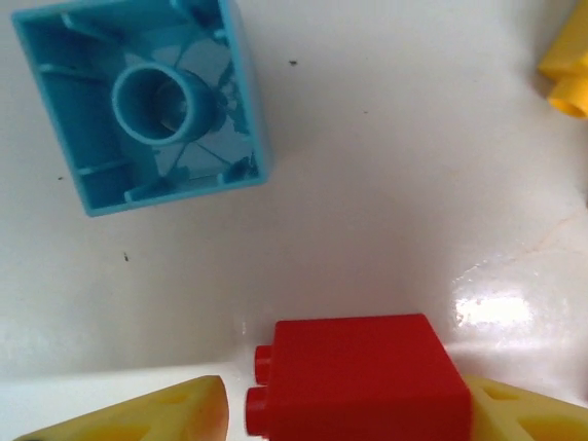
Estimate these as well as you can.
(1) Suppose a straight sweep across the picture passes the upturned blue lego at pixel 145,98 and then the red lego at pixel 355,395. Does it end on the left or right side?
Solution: right
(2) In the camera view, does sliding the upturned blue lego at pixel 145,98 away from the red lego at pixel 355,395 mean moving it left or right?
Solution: left
